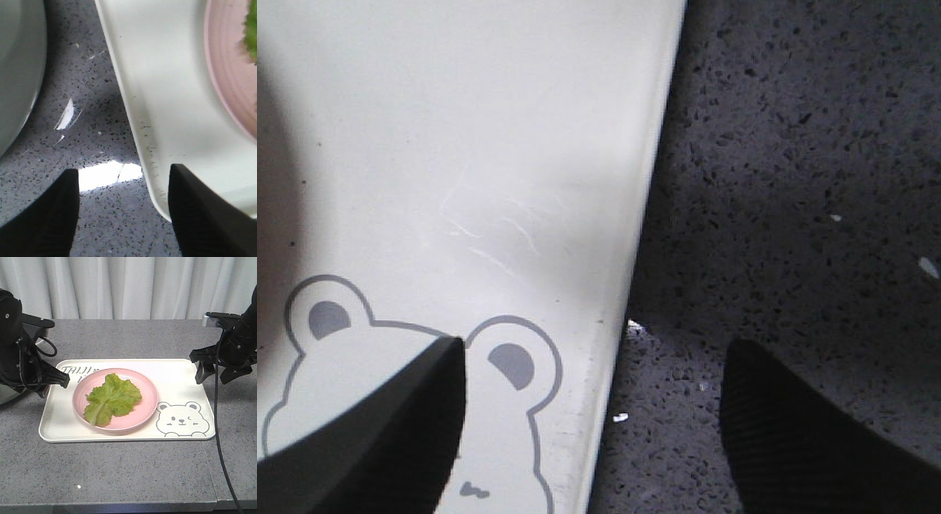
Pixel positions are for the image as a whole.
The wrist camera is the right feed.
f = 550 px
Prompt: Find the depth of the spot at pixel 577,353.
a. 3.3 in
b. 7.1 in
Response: b

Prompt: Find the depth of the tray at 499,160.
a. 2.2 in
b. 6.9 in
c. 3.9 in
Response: b

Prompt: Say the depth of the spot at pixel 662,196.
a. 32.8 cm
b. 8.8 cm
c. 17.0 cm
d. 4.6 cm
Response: c

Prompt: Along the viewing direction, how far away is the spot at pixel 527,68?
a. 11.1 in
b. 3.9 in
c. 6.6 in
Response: c

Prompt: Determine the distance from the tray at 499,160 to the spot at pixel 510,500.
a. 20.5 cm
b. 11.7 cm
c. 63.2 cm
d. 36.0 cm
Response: b

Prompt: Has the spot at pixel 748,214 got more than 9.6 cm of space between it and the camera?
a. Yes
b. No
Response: a

